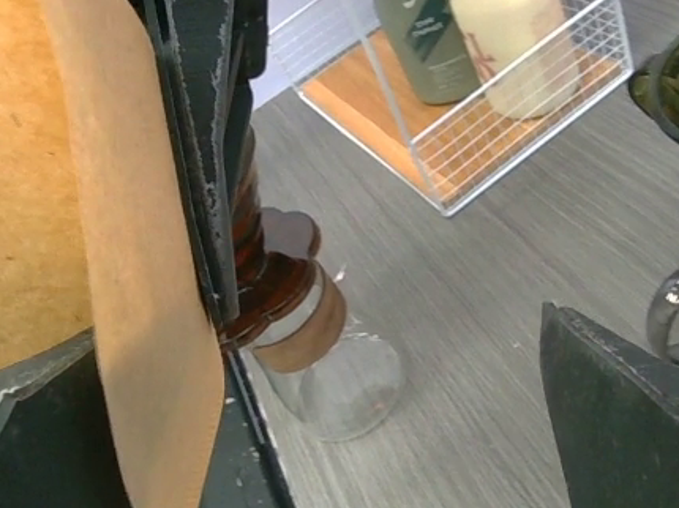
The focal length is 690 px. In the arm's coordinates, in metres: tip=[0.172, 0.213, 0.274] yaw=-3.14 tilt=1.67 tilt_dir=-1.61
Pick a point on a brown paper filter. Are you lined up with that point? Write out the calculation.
Brown paper filter: at (49, 221)
Where the gripper would land, going straight down: below the image
Gap right in the image: about -0.030 m
Gap up in the image: about -0.012 m, ignoring height (the point only appears above the landing spot because of the viewpoint)
Image right, in the arm's axes = (cos(yaw), sin(yaw)) = (cos(-3.14), sin(-3.14)) = (-1.000, -0.002)
Image up, in the arm's axes = (-sin(yaw), cos(yaw)) = (0.002, -1.000)
Move = gap right * image right + gap up * image up = -0.030 * (-1.000, -0.002) + (-0.012) * (0.002, -1.000) = (0.030, 0.012) m
Goal = tip + move = (0.172, 0.213) + (0.030, 0.012) = (0.202, 0.225) m
Distance to move = sqrt(0.030^2 + 0.012^2) = 0.032 m
Lined up (within 0.02 m)? 0.032 >= 0.02, so no
